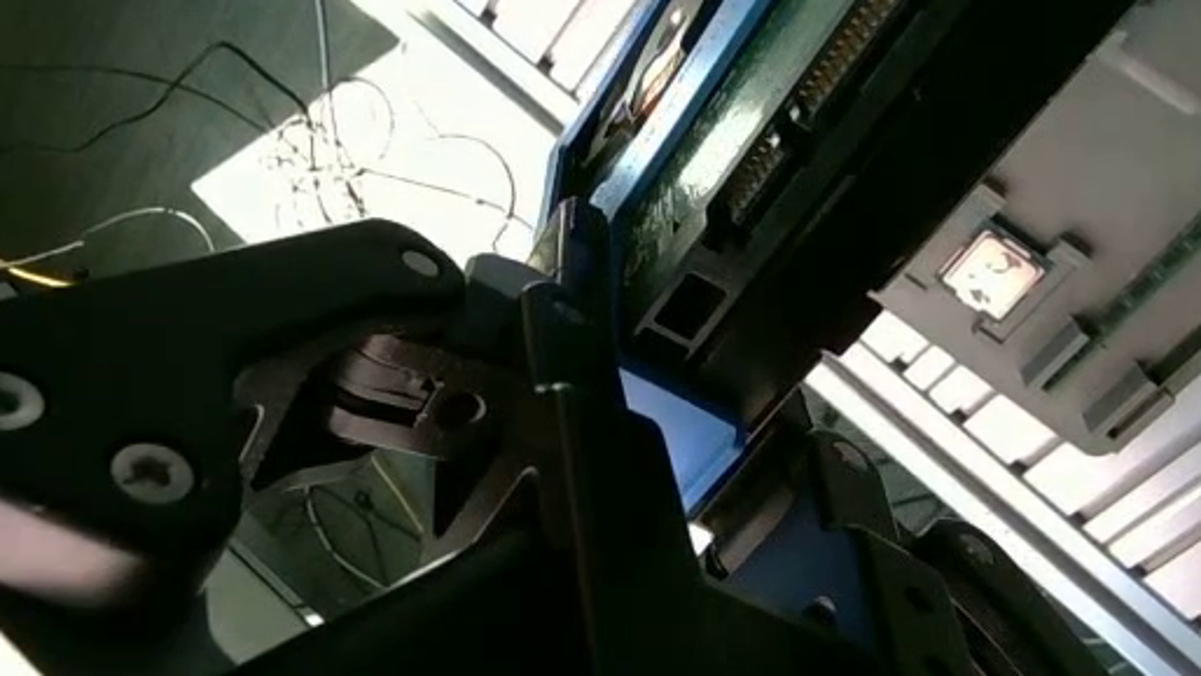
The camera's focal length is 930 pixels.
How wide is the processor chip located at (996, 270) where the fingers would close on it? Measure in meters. 0.035
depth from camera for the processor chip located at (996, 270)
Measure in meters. 0.423
